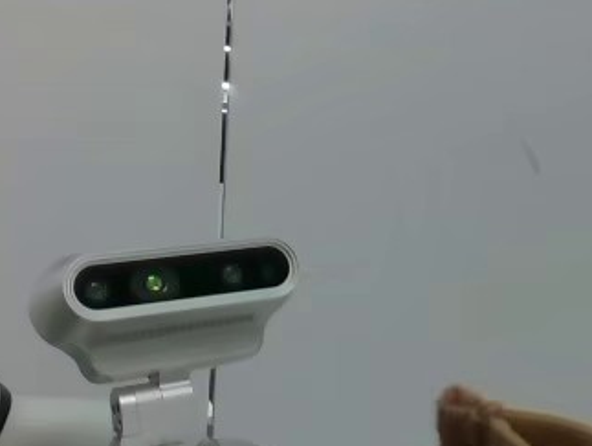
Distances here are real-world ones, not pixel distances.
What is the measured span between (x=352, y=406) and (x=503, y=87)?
26.8 centimetres

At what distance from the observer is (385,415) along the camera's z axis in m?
0.829

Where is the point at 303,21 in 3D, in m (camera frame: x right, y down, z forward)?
(0.006, -0.147, 0.816)

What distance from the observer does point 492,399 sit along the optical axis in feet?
2.757

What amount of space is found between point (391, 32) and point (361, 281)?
0.187 metres

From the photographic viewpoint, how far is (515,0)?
2.764 feet

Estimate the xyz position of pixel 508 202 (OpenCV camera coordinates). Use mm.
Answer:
(163, -16, 843)

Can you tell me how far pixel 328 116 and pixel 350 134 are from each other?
0.069ft

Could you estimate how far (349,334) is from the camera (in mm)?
824

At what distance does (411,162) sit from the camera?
32.70 inches

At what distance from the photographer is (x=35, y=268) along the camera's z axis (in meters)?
0.788

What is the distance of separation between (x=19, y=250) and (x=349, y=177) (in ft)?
0.782

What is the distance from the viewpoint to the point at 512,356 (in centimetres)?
84.4

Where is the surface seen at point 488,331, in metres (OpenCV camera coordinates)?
(0.148, 0.083, 0.841)

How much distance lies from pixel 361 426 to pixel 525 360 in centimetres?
13.7

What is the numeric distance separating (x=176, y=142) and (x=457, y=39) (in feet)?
0.735

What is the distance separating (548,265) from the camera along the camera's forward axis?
0.848 m

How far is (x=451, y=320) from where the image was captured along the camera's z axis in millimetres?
836
